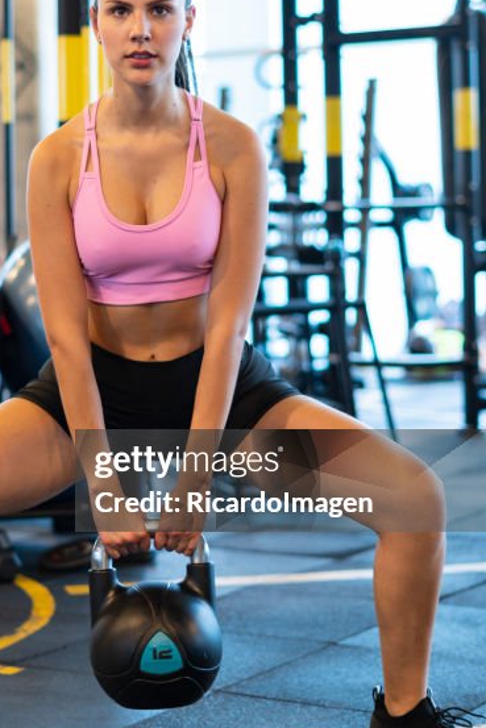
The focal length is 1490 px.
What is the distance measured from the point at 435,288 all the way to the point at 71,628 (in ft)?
18.6

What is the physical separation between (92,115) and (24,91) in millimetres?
7099

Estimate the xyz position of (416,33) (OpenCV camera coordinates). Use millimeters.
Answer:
(686, -1302, 5849)

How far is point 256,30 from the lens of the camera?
32.3 ft

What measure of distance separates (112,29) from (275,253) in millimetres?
4010

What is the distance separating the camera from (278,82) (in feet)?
27.0

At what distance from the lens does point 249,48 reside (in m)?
9.57

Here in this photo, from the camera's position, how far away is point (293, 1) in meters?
6.34

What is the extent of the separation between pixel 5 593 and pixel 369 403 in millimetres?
3994

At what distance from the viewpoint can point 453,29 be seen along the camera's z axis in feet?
18.7

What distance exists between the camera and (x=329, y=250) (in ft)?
18.0

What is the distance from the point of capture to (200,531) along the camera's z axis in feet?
6.73

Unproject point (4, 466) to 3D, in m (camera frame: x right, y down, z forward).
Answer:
(-0.34, 0.15, 2.12)

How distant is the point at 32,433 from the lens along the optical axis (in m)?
2.16

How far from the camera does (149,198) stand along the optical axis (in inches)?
85.7

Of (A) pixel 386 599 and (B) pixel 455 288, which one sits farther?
(B) pixel 455 288

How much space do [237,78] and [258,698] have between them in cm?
751

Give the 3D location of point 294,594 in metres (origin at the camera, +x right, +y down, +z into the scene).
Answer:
(0.12, 0.54, 3.55)

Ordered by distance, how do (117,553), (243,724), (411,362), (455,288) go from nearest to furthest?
1. (117,553)
2. (243,724)
3. (411,362)
4. (455,288)

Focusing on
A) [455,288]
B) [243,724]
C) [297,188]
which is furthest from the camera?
[455,288]

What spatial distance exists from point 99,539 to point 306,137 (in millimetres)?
5358

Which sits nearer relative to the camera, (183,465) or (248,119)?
(183,465)

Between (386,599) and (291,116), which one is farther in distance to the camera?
(291,116)
